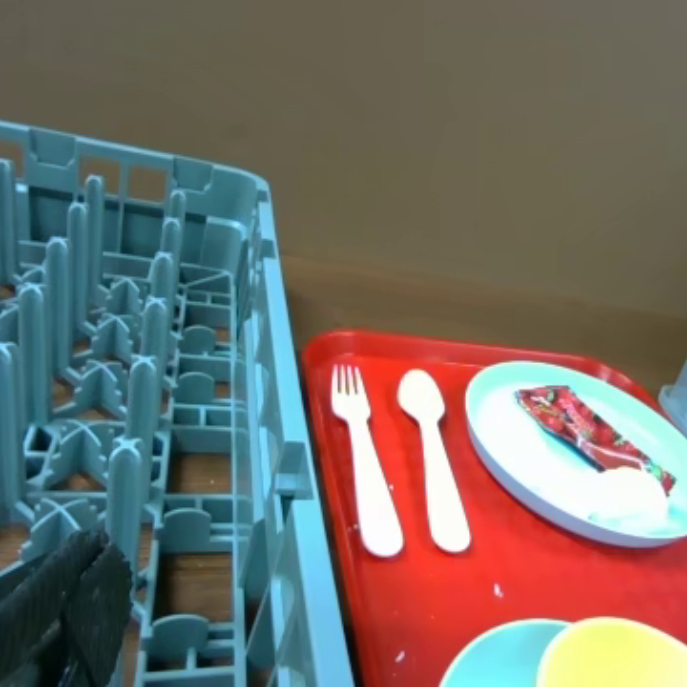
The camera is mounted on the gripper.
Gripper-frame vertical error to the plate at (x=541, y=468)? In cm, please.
Down by 18.3 cm.
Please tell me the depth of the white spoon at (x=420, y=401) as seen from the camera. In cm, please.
43.0 cm.
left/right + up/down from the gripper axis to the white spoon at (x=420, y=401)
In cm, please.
Left by 0.4 cm, down by 15.2 cm.
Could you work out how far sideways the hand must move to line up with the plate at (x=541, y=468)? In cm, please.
Right by 7.6 cm.
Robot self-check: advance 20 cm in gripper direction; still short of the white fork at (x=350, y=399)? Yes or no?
Yes.
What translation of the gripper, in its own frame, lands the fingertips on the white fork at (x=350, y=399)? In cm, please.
Left by 5.1 cm, down by 14.3 cm, forward by 28.4 cm.
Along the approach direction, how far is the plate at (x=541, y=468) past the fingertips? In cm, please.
26.4 cm.
